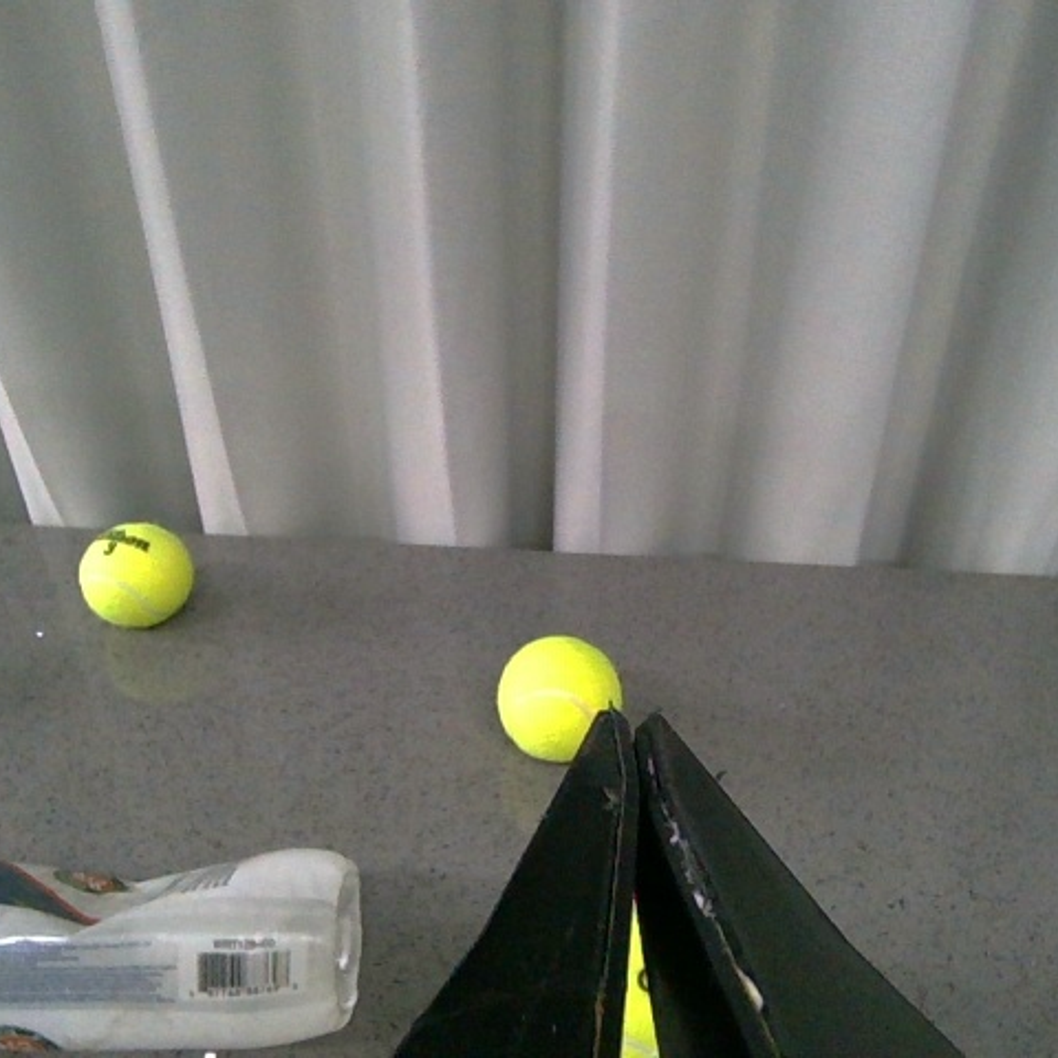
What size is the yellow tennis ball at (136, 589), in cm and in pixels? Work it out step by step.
True span ≈ 6.8 cm
Edges: (136, 523), (136, 627)
Apparent span = 627 - 523 = 104 px
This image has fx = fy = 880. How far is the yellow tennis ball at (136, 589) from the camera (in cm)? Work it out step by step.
Distance = focal length · true span / apparent span = 880 · 6.8 / 104 = 57.5 cm
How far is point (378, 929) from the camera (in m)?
0.394
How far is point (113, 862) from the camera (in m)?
0.424
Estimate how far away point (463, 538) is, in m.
0.688
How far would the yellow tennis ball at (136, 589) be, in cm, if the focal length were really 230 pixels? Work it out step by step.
Distance = focal length · true span / apparent span = 230 · 6.8 / 104 = 15.0 cm
